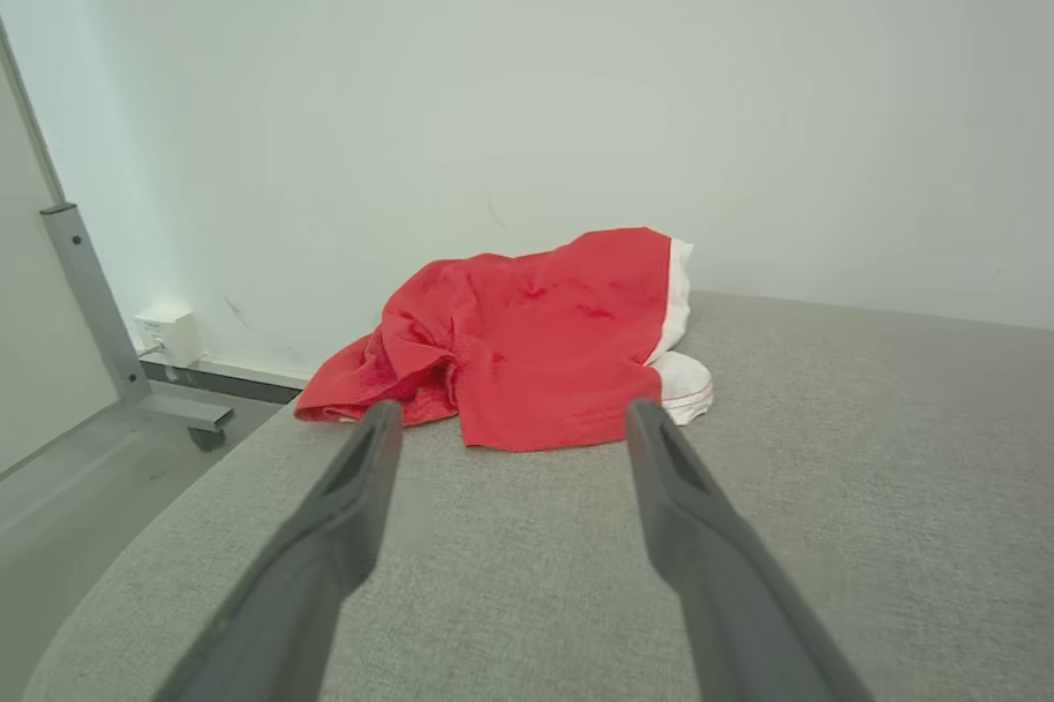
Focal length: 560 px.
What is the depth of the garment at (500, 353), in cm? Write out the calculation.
Actual size: about 26.2 cm
Endpoints: (308, 385), (687, 323)
Apparent size = sqrt((687 - 308)^2 + (385 - 323)^2) = 384 px
Distance = focal length * actual size / apparent size = 560 * 26.2 / 384 = 38.2 cm
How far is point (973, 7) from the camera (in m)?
0.469
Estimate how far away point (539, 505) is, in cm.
27.5
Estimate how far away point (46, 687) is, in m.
0.230
